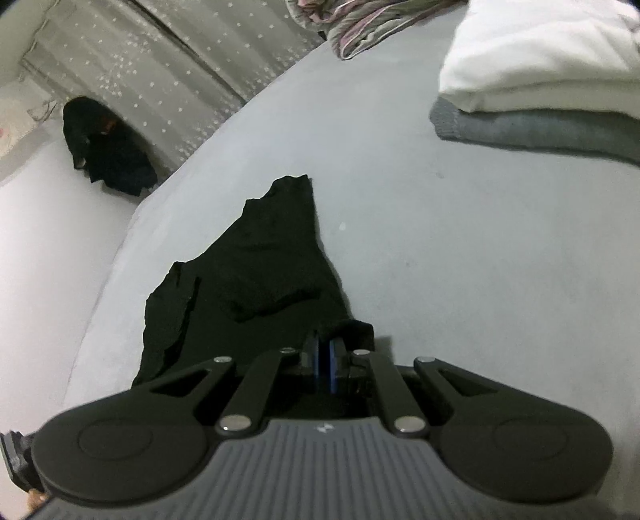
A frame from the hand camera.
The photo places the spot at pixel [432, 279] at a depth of 16.9 cm.
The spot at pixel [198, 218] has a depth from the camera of 54.9 cm.
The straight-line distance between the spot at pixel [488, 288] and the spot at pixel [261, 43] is 228.5 cm.
